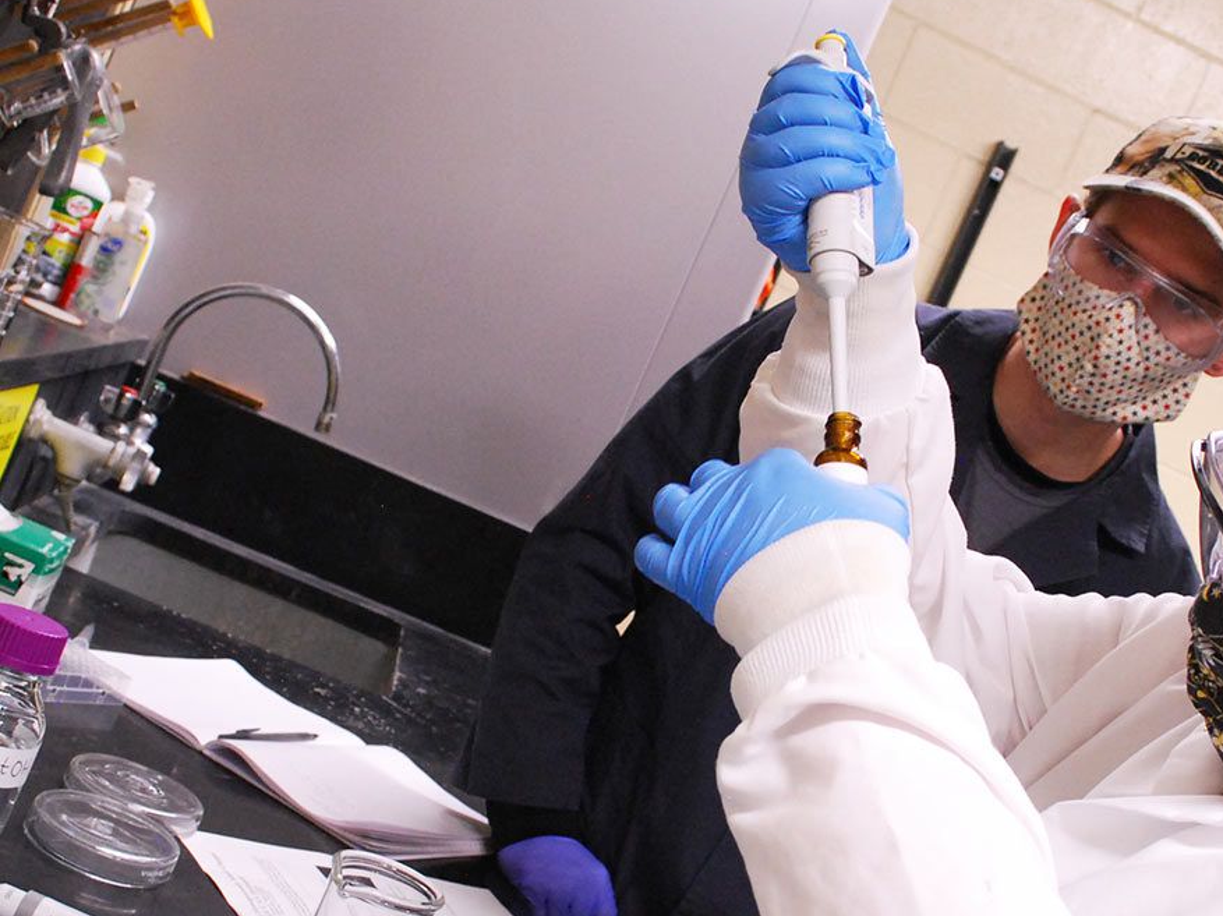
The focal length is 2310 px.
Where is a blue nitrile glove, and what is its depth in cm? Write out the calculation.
Pixel: (746, 520)
Edge pixels: (633, 554), (887, 487)
Size in the image = sqrt((887 - 633)**2 + (554 - 487)**2) = 263 px
Actual size ~ 13.5 cm
Distance from the camera = focal length * actual size / size in the image = 2310 * 13.5 / 263 = 118.6 cm
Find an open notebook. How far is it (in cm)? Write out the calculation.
Pixel: (300, 767)
Edge pixels: (95, 650), (484, 851)
Size in the image = sqrt((484 - 95)**2 + (851 - 650)**2) = 438 px
Actual size ~ 29.3 cm
Distance from the camera = focal length * actual size / size in the image = 2310 * 29.3 / 438 = 154.5 cm
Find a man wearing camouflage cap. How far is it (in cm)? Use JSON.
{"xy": [664, 681], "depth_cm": 168.9}
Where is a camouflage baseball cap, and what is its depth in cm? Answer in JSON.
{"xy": [1216, 193], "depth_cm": 177.8}
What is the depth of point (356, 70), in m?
2.26
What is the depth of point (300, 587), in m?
2.29
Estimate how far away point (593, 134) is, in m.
2.30
